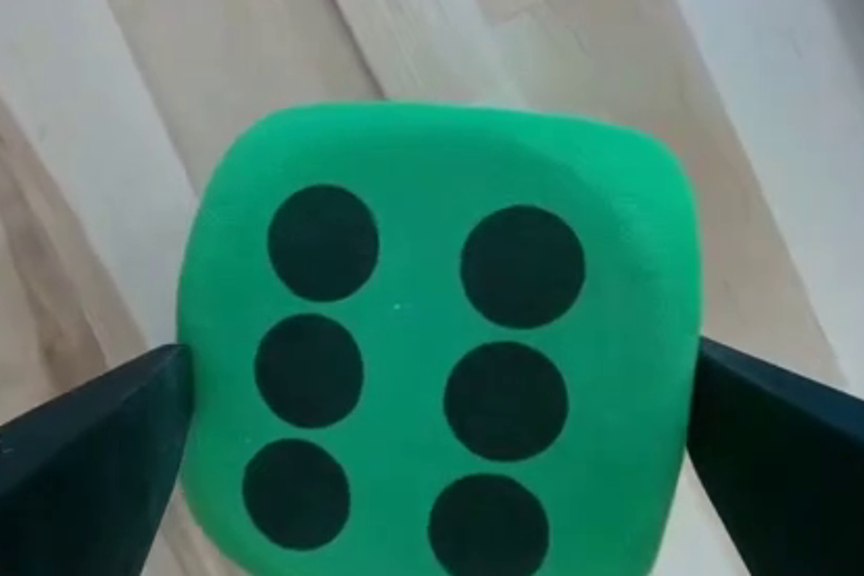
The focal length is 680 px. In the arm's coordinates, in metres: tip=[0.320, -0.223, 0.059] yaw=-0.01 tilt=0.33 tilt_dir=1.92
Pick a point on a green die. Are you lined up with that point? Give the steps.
Green die: pixel (439, 301)
Where the gripper would land: (447, 381)
Error right in the image ≈ -0.001 m
Error up in the image ≈ 0.014 m
Image right, in the arm's axes = (cos(yaw), sin(yaw)) = (cos(-0.01), sin(-0.01)) = (1.000, -0.010)
Image up, in the arm's axes = (-sin(yaw), cos(yaw)) = (0.010, 1.000)
Move = error right · image right + error up · image up = -0.001 · (1.000, -0.010) + 0.014 · (0.010, 1.000) = (-0.001, 0.014) m
Goal = tip + move = (0.320, -0.223) + (-0.001, 0.014) = (0.319, -0.209) m
Length of the move = √((-0.001)² + 0.014²) = 0.014 m
Lined up (within 0.02 m)? 0.014 < 0.02, so yes
